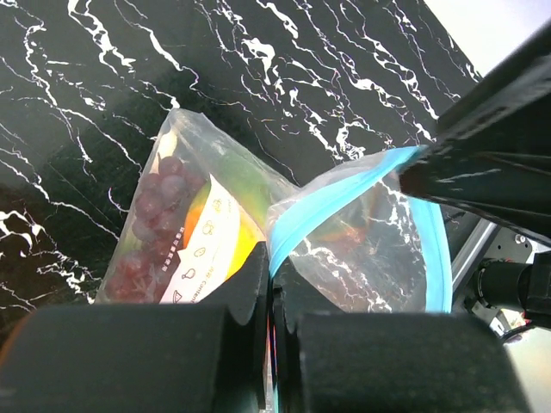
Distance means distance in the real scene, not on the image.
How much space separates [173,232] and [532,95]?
285 mm

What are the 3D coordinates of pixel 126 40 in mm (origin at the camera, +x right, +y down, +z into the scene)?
(-155, -175, 343)

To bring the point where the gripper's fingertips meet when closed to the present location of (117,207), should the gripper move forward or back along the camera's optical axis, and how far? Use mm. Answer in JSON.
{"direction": "forward", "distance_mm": 178}

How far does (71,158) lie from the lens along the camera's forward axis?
1.041 feet

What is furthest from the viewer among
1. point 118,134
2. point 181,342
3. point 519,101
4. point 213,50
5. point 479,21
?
point 479,21

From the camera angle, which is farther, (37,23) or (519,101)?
(37,23)

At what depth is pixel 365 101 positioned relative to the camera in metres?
0.434

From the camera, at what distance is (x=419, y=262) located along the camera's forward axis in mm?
438

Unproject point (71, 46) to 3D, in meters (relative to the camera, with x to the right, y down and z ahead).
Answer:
(-0.202, -0.160, 0.325)

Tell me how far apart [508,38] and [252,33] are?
1.404ft

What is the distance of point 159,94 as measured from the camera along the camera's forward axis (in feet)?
1.147

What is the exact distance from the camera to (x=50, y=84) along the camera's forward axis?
12.47 inches

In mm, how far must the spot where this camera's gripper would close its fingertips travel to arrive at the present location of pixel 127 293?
222

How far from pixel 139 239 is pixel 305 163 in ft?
0.660

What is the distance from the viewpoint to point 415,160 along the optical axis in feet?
0.409

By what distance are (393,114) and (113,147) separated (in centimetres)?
34.4

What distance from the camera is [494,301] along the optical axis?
43.9cm

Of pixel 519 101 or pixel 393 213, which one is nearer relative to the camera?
pixel 519 101

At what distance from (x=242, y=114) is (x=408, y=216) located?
0.248 meters

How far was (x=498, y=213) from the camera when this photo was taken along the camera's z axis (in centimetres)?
11.6

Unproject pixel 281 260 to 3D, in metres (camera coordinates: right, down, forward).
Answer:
(0.002, 0.018, 0.119)

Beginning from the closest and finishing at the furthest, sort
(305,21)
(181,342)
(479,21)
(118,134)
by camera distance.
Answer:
(181,342) < (118,134) < (305,21) < (479,21)

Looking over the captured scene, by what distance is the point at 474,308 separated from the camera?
17.80 inches

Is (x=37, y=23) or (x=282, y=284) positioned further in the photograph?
(x=37, y=23)

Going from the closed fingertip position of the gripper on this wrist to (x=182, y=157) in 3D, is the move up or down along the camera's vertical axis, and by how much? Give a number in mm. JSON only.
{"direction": "up", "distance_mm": 72}

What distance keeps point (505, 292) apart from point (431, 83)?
297 mm

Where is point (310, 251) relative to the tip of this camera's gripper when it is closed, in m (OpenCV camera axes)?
(0.041, 0.029, 0.240)
